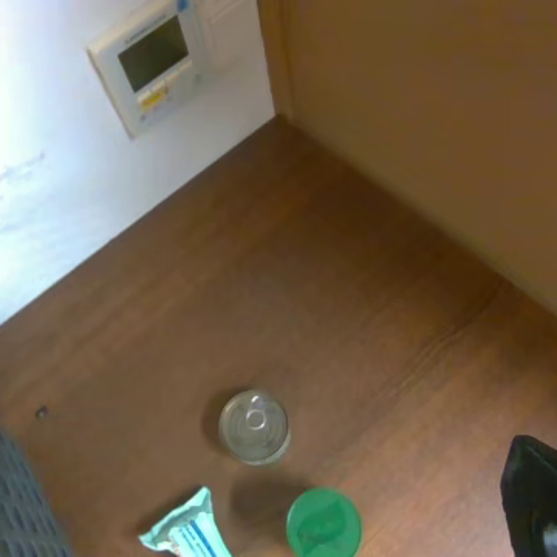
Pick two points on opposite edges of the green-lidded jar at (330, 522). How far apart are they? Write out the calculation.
Real size ~ 6.3 cm
Edges: (288, 522), (361, 522)
Size in the image = 361 - 288 = 73 px
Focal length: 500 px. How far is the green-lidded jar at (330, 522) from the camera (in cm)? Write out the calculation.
Depth = focal length * real size / size in the image = 500 * 6.3 / 73 = 43.2 cm
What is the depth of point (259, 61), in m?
0.673
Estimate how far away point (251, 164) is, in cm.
74.2
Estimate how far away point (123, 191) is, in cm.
66.4
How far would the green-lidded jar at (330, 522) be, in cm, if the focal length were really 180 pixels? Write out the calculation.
Depth = focal length * real size / size in the image = 180 * 6.3 / 73 = 15.5 cm
